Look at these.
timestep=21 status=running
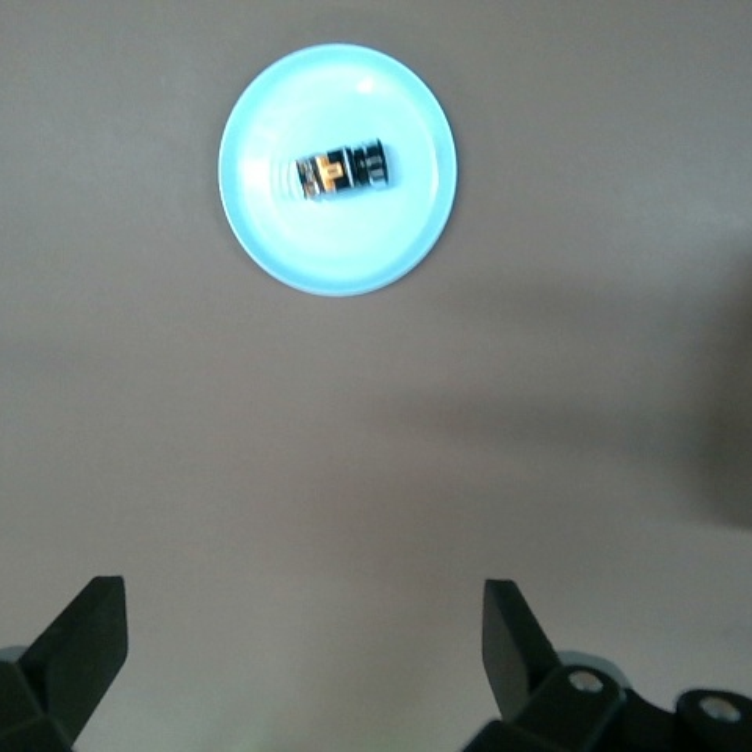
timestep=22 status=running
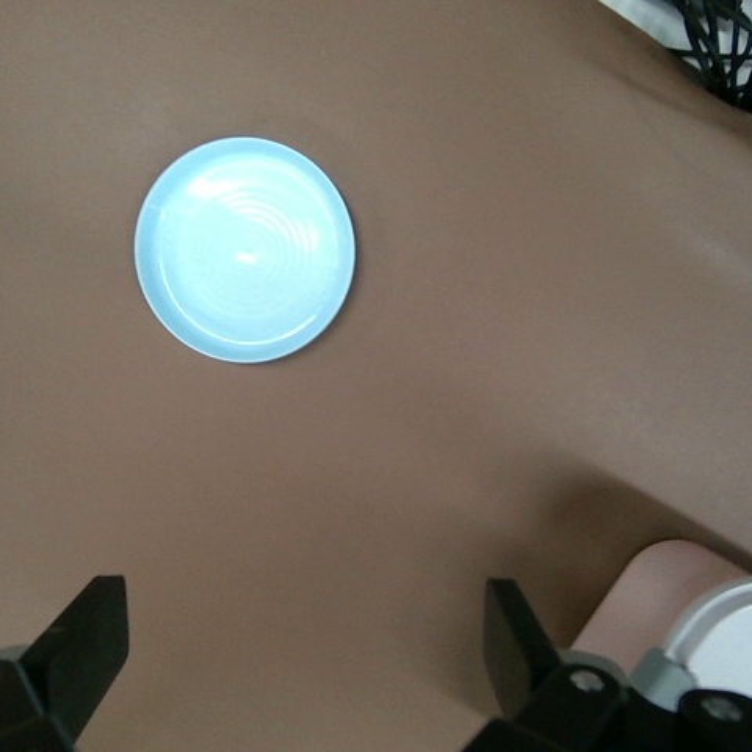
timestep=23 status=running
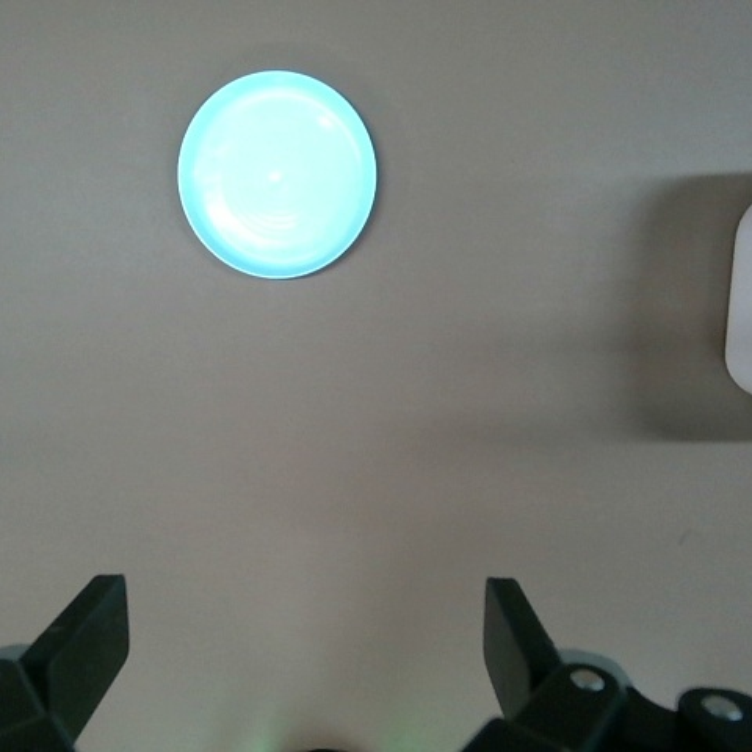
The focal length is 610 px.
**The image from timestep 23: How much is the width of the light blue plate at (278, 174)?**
In reality, the light blue plate at (278, 174) is 0.187 m wide.

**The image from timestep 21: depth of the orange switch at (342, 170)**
The depth at the orange switch at (342, 170) is 0.455 m.

